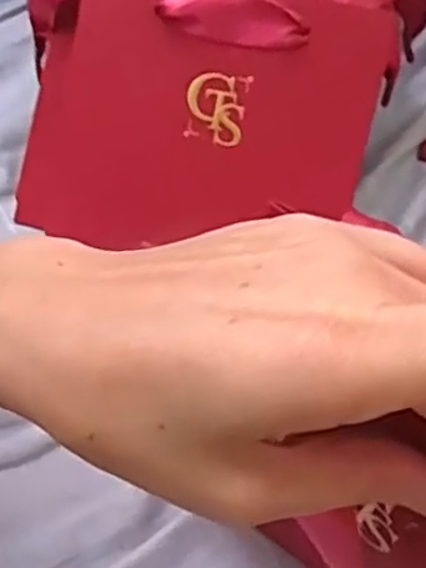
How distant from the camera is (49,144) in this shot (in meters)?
0.397

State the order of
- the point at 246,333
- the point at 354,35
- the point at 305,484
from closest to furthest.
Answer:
the point at 246,333 < the point at 305,484 < the point at 354,35

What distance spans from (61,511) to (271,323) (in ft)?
0.596

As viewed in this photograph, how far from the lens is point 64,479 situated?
0.299 m

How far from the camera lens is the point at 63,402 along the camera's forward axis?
0.529ft

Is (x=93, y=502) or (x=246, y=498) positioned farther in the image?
(x=93, y=502)

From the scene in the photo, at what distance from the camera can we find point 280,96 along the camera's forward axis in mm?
347

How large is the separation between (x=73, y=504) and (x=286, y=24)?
22.4 cm

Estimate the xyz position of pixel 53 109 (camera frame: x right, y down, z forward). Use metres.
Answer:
(-0.084, -0.090, 0.393)

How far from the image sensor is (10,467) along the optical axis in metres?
0.301

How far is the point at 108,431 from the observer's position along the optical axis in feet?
0.523

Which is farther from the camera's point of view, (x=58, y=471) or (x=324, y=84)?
(x=324, y=84)

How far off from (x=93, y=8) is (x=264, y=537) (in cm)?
25.1

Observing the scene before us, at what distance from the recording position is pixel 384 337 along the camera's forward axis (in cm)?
14.1

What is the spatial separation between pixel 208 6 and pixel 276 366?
0.236m

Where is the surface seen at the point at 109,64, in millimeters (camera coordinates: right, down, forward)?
(-51, -105, 368)

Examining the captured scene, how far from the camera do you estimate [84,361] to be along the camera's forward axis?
0.160 metres

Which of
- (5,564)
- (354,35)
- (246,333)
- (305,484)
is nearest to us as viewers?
(246,333)

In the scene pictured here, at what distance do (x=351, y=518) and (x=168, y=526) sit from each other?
93 mm

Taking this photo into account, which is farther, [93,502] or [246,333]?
[93,502]

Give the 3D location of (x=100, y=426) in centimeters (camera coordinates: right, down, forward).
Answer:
(-2.5, 3.1, 16.0)

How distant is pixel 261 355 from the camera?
0.482 feet

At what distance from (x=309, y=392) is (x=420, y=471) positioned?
5.0cm
